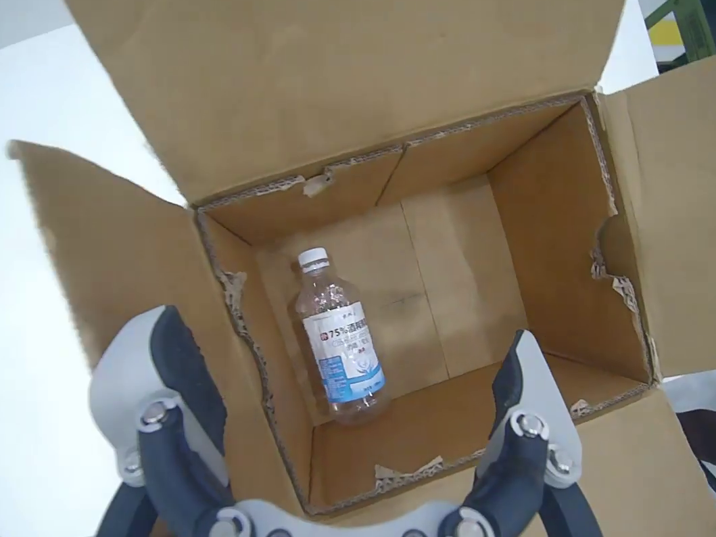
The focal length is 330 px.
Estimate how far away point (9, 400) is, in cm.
35.5
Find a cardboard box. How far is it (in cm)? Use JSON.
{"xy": [414, 120], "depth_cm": 20.9}
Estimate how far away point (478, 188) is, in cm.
38.0
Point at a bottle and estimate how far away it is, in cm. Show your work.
Pixel: (330, 310)
Edges: (309, 249), (367, 420)
Span in pixels = √((367 - 309)² + (420 - 249)²) = 181 px
Actual span ≈ 18.4 cm
Distance from the camera = focal length × actual span / span in pixels = 330 × 18.4 / 181 = 33.5 cm
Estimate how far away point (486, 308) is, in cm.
39.2
